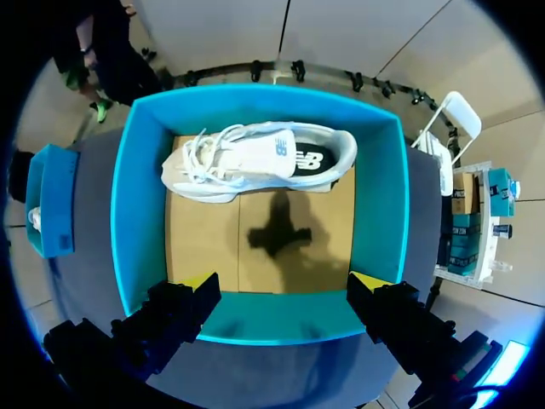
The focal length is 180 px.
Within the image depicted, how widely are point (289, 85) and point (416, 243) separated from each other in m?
1.312

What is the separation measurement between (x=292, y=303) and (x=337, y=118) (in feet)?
0.967

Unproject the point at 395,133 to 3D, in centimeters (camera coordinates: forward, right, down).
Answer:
(19.9, 15.5, -10.7)

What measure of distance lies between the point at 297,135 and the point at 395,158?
0.146 meters

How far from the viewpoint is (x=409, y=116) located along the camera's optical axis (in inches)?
50.01

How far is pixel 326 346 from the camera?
0.319 m

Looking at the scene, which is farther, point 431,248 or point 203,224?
point 431,248

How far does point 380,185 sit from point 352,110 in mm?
119

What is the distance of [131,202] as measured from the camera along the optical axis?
179 mm

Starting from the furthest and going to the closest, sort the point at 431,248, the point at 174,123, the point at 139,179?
the point at 431,248 → the point at 174,123 → the point at 139,179

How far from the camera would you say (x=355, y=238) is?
1.022ft

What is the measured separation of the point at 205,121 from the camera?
0.783 ft

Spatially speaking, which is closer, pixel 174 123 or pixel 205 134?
pixel 174 123

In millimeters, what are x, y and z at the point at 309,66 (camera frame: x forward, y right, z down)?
(1141, 212, -1207)

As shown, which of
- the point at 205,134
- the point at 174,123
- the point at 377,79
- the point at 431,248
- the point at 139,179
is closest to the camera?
the point at 139,179

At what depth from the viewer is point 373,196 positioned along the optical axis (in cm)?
26.3

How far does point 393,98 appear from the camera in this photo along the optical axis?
1.251 m

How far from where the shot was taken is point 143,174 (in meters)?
0.202

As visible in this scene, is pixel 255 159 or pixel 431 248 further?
pixel 431 248

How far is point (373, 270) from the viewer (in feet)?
0.807

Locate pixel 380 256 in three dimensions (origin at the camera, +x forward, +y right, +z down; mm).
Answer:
(235, 144, 71)

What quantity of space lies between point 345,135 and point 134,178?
286 millimetres

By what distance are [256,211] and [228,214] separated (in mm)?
48
